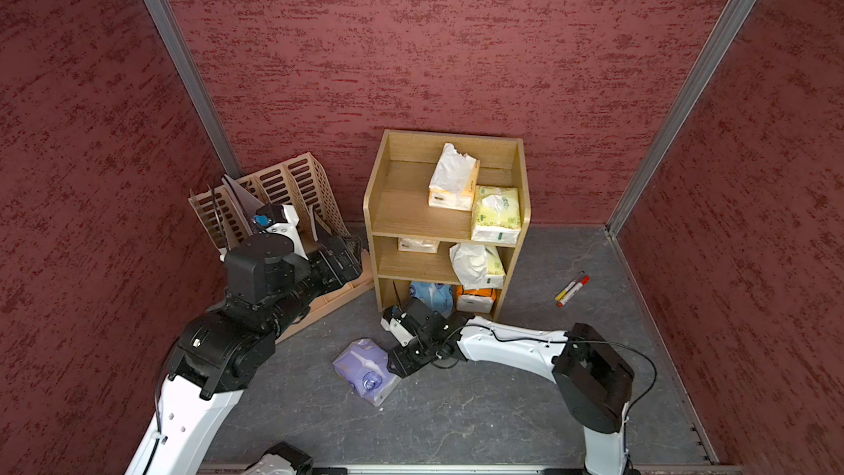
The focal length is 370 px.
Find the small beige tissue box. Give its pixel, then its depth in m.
(420, 245), 0.907 m
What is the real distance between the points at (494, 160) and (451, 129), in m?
0.18
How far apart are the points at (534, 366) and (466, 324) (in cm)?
13.9
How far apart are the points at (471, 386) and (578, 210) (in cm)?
70.4
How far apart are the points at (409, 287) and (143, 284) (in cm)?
59.5
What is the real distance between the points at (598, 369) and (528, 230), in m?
0.29
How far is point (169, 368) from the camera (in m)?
0.39
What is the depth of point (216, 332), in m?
0.39
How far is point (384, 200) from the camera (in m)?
0.83
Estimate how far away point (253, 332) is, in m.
0.42
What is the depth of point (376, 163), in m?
0.79
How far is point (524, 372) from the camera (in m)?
0.92
